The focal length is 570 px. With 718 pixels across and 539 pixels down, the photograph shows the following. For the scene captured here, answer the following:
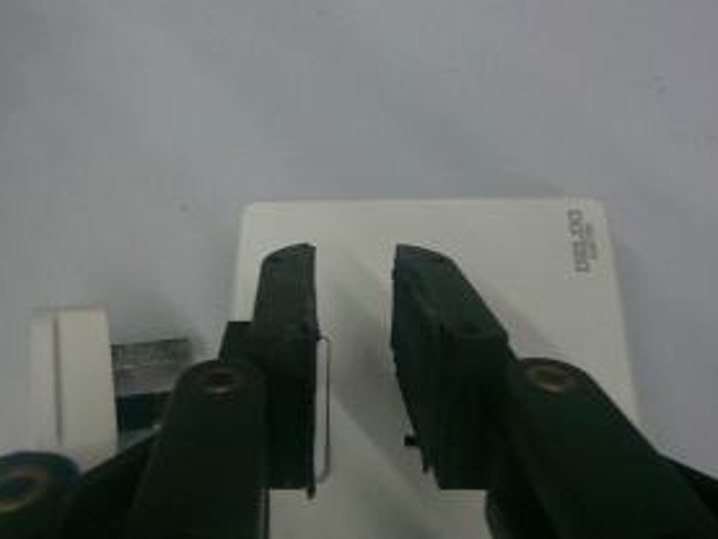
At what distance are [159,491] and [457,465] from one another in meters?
0.040

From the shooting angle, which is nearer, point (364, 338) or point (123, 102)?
point (364, 338)

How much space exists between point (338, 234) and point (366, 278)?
0.013 m

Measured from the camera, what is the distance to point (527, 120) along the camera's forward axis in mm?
168

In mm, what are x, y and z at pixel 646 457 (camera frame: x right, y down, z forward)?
(29, 19, 60)

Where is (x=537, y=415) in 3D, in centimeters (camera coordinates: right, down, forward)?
(2.0, 1.6, 6.5)

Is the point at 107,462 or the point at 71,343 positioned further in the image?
the point at 71,343

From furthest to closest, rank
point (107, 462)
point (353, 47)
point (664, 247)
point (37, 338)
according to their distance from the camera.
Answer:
point (353, 47)
point (664, 247)
point (37, 338)
point (107, 462)

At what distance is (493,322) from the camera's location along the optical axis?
77 mm

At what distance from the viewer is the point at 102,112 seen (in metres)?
0.171

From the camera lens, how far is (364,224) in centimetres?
13.1

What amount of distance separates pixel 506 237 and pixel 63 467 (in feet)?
0.330

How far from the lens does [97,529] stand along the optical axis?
0.193 feet

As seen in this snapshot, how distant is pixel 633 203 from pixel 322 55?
10.0 centimetres

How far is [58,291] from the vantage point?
15.3 cm

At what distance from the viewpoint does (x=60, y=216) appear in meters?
0.160

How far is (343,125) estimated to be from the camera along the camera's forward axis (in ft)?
0.552

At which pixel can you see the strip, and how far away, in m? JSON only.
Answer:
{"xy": [483, 247], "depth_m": 0.129}
